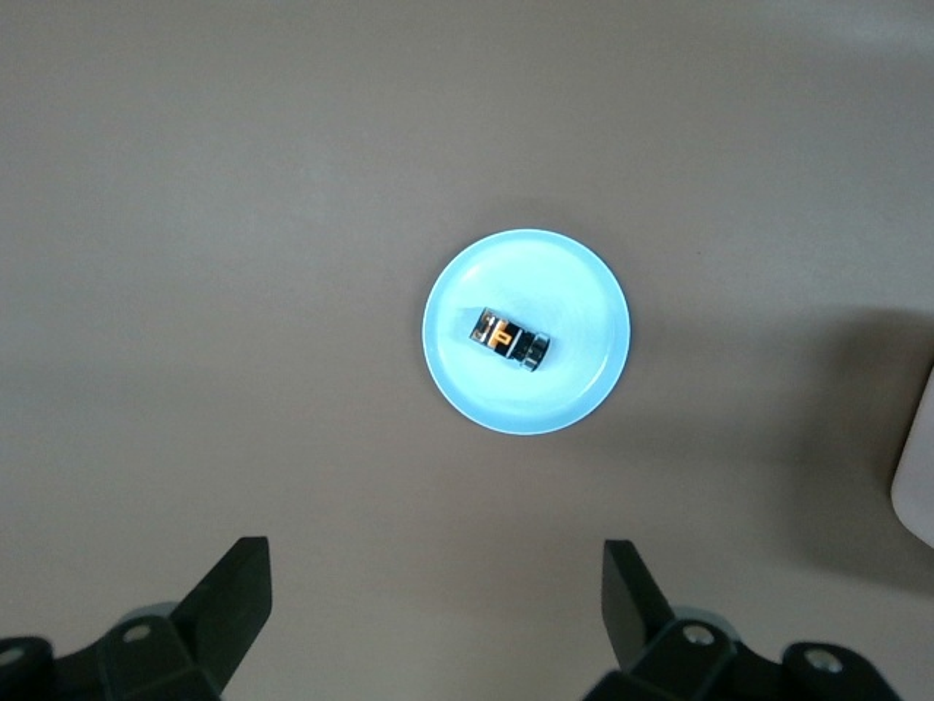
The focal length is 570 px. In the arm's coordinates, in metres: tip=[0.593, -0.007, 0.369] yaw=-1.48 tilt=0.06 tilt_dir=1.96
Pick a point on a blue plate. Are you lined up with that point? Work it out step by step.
Blue plate: at (533, 276)
Going straight down, the gripper lands at: (483, 381)
Offset right in the picture ~ 0.047 m
Offset up in the picture ~ 0.096 m
Picture right, in the arm's axes = (cos(yaw), sin(yaw)) = (cos(-1.48), sin(-1.48)) = (0.091, -0.996)
Picture up, in the arm's axes = (-sin(yaw), cos(yaw)) = (0.996, 0.091)
Move = offset right * picture right + offset up * picture up = 0.047 * (0.091, -0.996) + 0.096 * (0.996, 0.091) = (0.100, -0.038) m
Goal = tip + move = (0.593, -0.007) + (0.100, -0.038) = (0.693, -0.045) m
Distance to move = sqrt(0.100**2 + (-0.038)**2) = 0.107 m
Lined up (within 0.02 m)? 0.107 >= 0.02, so no
